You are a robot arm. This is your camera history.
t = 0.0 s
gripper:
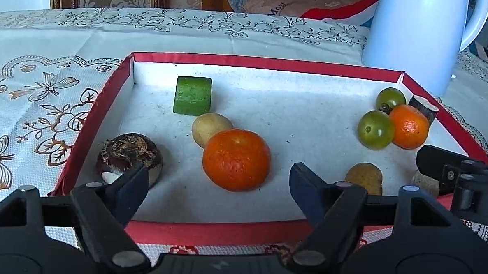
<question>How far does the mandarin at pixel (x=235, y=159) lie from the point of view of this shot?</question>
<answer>183 millimeters</answer>
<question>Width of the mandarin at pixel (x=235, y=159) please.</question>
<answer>43 millimeters</answer>
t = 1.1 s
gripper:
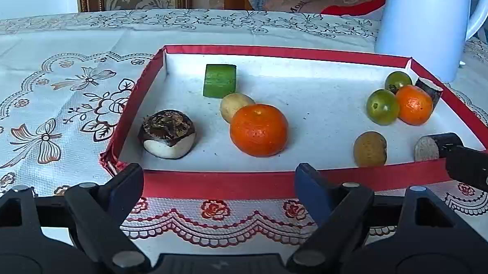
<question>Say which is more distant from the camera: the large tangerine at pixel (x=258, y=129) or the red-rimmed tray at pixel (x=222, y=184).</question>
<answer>the large tangerine</answer>
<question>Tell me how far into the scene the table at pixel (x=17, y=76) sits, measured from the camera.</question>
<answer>338 millimeters</answer>
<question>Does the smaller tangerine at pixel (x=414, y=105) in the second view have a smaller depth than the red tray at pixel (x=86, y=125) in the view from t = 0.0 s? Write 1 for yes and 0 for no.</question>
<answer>0</answer>
